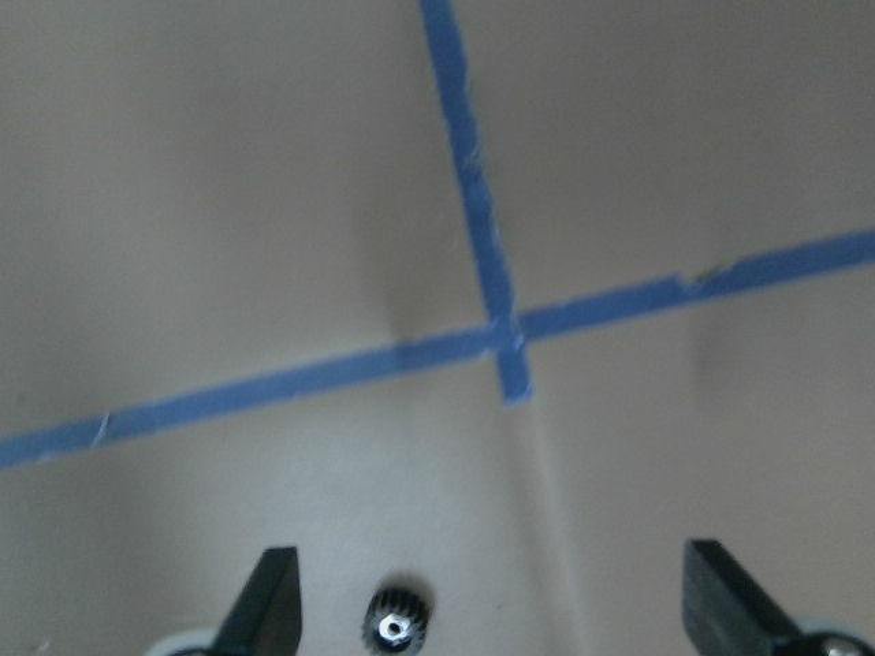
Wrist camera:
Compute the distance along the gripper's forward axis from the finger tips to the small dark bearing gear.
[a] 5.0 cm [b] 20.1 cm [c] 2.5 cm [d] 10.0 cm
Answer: [a] 5.0 cm
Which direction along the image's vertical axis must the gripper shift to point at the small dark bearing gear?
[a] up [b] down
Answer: [b] down
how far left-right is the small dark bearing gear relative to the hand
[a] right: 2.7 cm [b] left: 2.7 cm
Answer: [b] left: 2.7 cm
